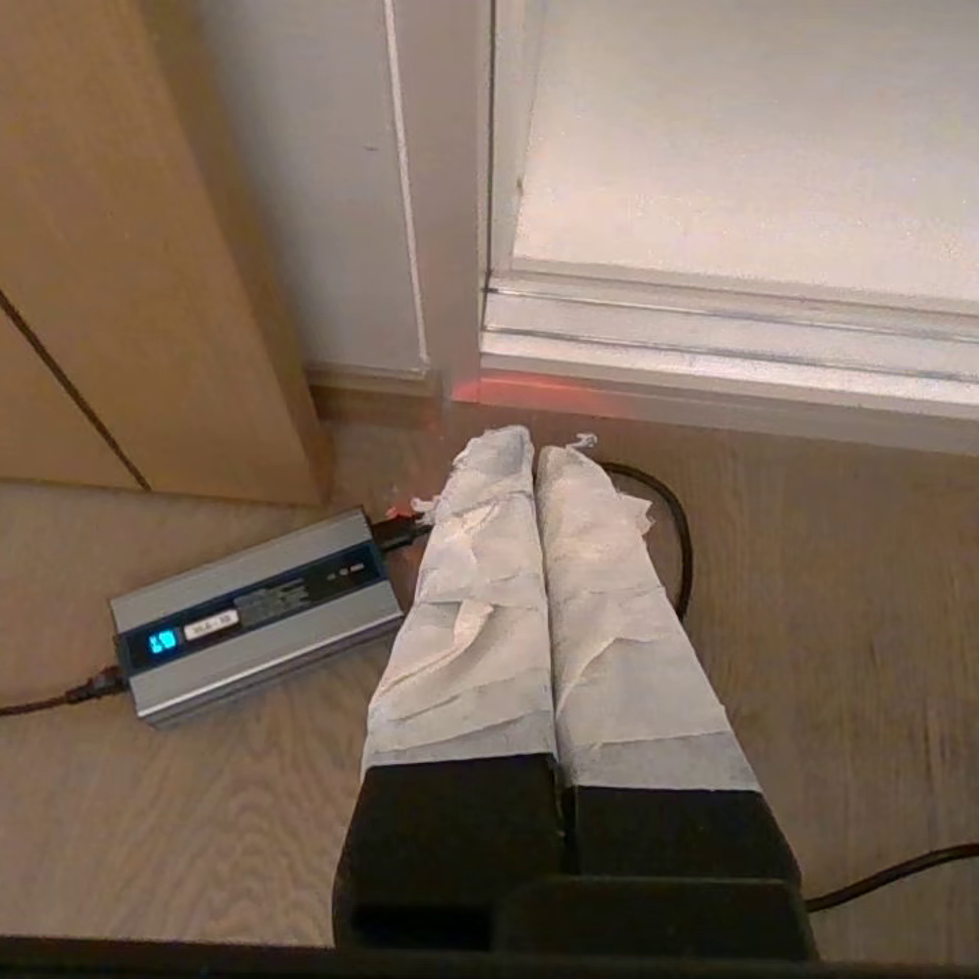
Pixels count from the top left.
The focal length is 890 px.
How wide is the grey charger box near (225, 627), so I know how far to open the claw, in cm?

10 centimetres

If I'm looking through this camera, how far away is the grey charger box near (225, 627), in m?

0.67 metres

